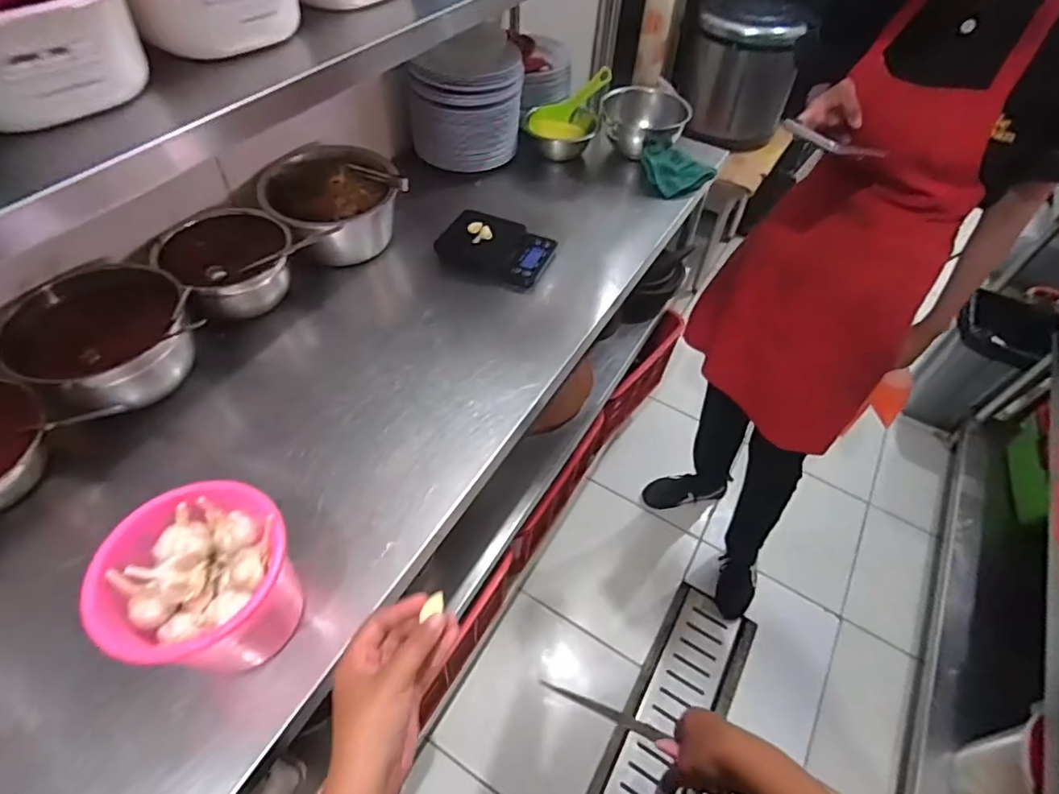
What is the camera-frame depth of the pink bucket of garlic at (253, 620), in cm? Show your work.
Opposite edges: (78, 598), (304, 598)
True size across the line of sight ≈ 22.0 cm
Apparent size = 304 - 78 = 226 px
Focal length ≈ 550 px
Distance from the camera = focal length × true size / apparent size = 550 × 22.0 / 226 = 53.5 cm
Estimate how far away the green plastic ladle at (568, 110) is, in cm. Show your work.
Opposite edges: (523, 129), (611, 75)
True size across the line of sight ≈ 22.9 cm
Apparent size = √((611 - 523)² + (129 - 75)²) = 103 px
Distance from the camera = focal length × true size / apparent size = 550 × 22.9 / 103 = 122.3 cm
